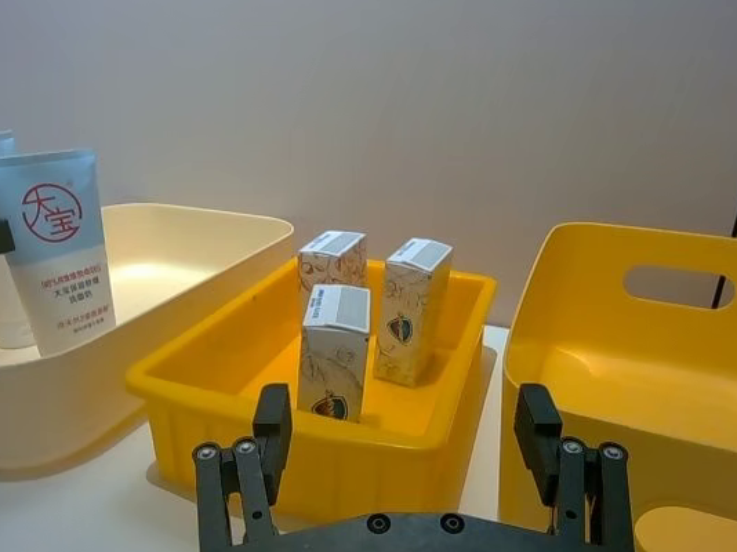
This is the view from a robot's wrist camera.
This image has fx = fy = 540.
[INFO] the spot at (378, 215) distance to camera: 0.544 m
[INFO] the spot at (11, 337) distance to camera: 0.461 m
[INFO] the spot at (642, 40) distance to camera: 0.415 m
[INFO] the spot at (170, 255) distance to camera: 0.639 m
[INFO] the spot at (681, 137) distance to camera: 0.427 m
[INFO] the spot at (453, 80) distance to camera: 0.476 m
